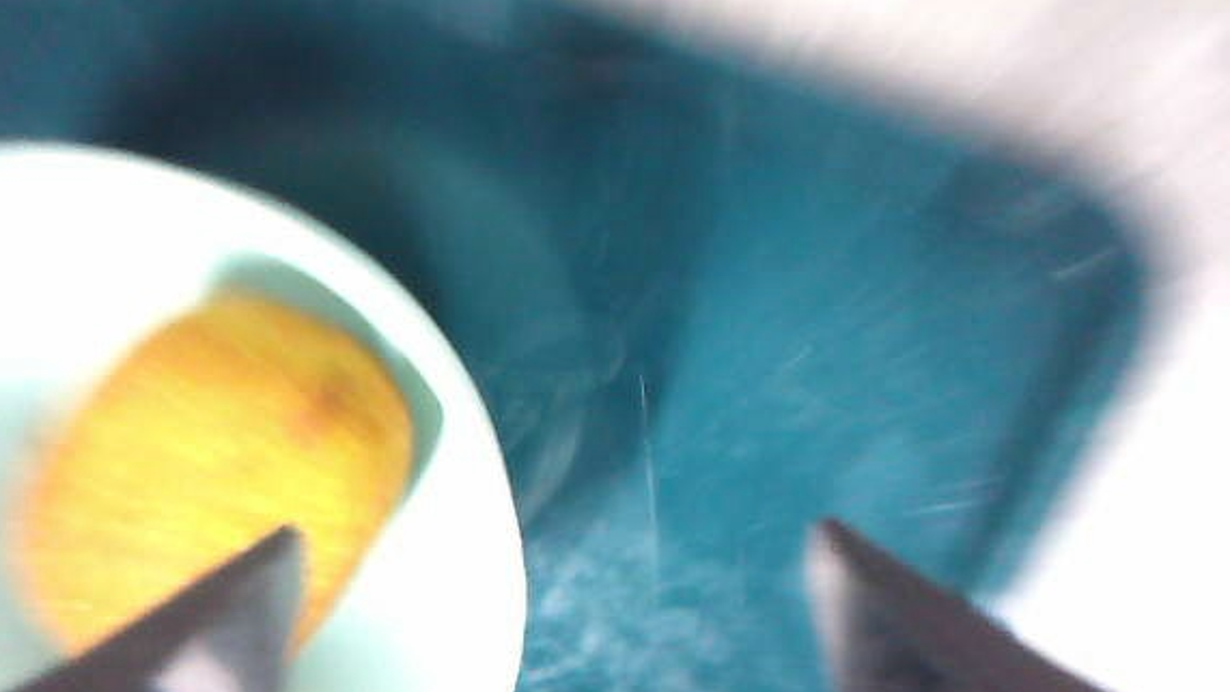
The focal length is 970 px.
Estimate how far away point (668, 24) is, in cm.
16.8
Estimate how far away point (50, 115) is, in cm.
18.1
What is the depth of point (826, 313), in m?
0.179
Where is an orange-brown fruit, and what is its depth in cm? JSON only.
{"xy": [250, 421], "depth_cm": 15.2}
